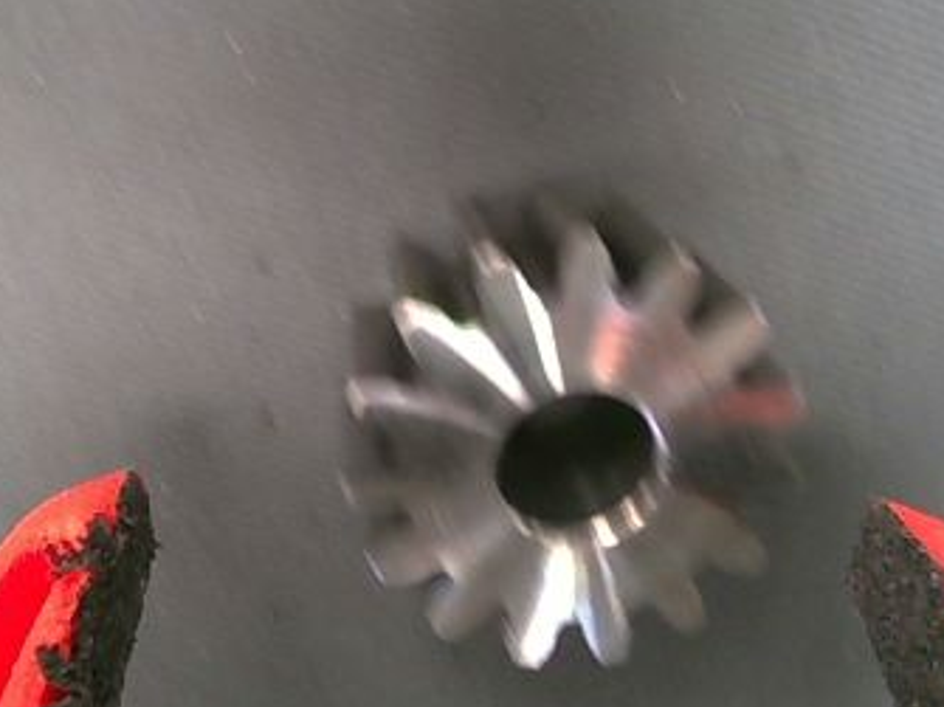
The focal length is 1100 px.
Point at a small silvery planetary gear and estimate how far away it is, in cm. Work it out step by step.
Location: (502, 525)
Endpoints: (504, 635), (620, 279)
Size in pixels = √((620 − 504)² + (635 − 279)²) = 374 px
Real size ≈ 4.1 cm
Depth = focal length × real size / size in pixels = 1100 × 4.1 / 374 = 12.1 cm
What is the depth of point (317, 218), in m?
0.112
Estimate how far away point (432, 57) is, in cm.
10.9
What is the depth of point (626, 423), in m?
0.117
